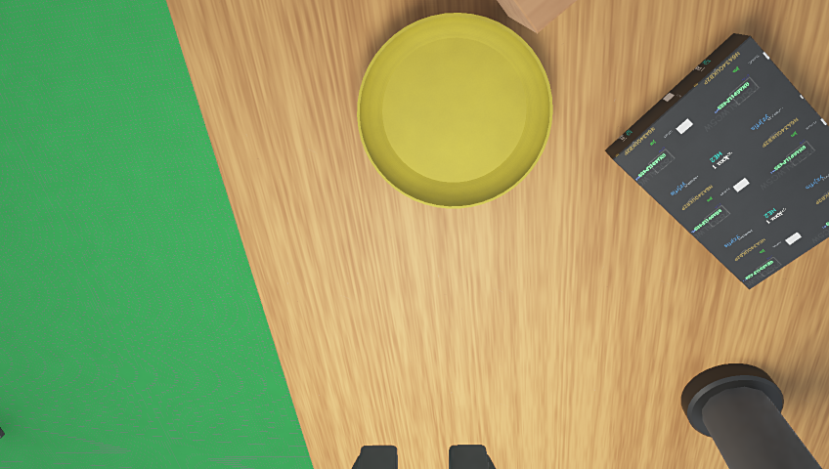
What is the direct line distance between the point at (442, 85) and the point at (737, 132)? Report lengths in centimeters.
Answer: 22.3 centimeters
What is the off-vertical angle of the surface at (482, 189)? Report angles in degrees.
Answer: 50°
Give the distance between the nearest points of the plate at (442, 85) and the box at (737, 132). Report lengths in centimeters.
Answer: 5.3 centimeters
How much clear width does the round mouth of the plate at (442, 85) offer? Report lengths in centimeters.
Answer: 14.8 centimeters
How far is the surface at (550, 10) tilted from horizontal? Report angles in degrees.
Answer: 0°
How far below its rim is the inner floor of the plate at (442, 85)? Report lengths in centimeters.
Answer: 1.6 centimeters
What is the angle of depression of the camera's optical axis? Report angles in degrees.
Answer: 62°
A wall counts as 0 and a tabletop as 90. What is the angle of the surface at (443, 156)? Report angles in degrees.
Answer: 90°
